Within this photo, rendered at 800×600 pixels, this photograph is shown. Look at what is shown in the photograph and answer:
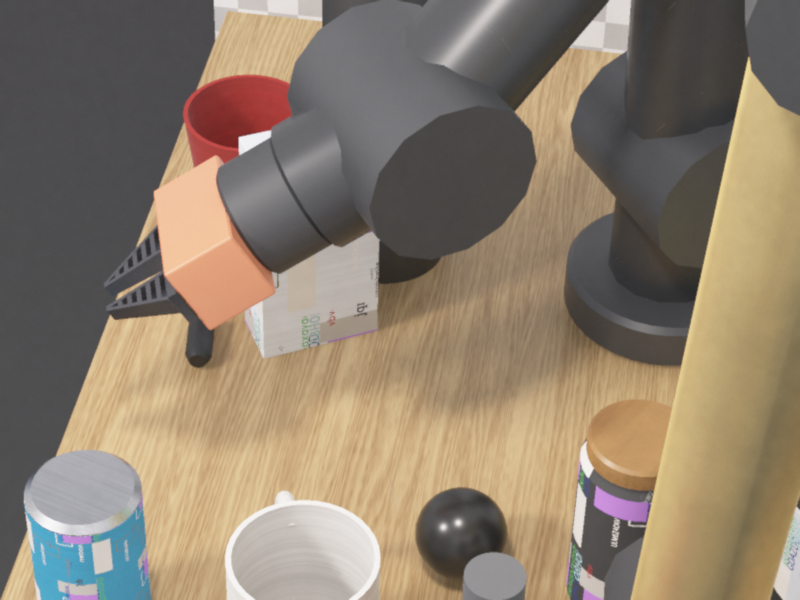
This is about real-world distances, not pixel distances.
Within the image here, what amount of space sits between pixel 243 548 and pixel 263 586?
0.048m

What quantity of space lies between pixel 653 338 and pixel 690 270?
0.052 meters

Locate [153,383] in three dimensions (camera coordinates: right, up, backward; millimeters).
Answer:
(-165, -56, -1477)

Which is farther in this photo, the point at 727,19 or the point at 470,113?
the point at 727,19

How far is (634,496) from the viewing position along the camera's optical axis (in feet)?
4.085

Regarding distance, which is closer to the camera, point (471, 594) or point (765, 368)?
point (765, 368)

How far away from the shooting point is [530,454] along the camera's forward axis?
1.435m

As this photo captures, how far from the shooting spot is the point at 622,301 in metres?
1.496

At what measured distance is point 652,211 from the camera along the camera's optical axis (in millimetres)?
1408

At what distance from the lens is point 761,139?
2.948ft

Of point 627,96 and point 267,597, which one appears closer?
point 267,597

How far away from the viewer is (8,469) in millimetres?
2590

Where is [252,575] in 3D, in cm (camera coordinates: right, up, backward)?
(-8.6, -16.0, -127.8)

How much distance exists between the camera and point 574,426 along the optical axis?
145.5cm

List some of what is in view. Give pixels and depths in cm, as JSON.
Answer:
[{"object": "mug", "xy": [302, 554], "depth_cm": 128.7}, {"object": "plug", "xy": [199, 344], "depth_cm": 148.0}]

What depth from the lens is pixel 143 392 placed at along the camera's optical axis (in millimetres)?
1471

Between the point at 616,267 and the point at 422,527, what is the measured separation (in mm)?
274

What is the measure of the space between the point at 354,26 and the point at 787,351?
407 millimetres
